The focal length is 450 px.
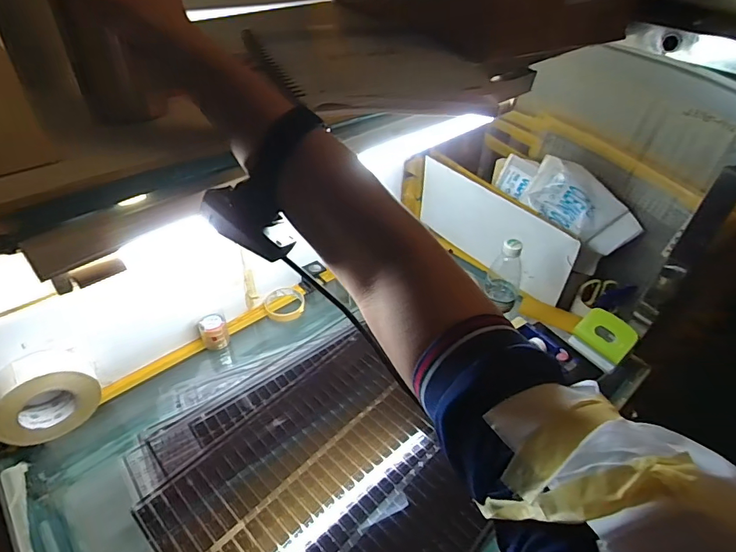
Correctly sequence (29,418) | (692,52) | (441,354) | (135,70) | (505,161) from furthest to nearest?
(505,161) → (29,418) → (692,52) → (135,70) → (441,354)

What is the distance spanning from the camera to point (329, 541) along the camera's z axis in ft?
2.133

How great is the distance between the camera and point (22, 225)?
302 mm

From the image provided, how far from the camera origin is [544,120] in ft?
3.347

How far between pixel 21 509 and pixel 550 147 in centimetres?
118.6

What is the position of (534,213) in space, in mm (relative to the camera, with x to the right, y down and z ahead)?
(347, -130, 943)

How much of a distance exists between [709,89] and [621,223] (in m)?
0.276

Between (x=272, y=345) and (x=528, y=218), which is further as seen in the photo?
(x=272, y=345)

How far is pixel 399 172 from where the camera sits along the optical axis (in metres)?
1.138

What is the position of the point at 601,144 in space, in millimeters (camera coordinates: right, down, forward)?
(478, -269, 925)

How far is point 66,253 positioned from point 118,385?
2.015ft

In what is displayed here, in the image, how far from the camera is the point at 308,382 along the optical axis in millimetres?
847

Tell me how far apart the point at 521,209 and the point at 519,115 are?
0.275 metres

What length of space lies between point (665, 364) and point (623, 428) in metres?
1.001

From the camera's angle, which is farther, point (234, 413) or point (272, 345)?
point (272, 345)

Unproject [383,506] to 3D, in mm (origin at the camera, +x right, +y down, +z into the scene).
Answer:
(23, 349, 686)

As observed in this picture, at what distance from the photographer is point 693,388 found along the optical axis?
102.5cm

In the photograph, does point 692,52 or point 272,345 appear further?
point 272,345

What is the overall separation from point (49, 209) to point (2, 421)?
546mm

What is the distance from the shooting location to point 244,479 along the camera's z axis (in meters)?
0.710

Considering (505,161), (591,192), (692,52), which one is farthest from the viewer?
(505,161)

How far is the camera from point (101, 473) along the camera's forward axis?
3.120 ft

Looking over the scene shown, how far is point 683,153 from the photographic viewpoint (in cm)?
82.8
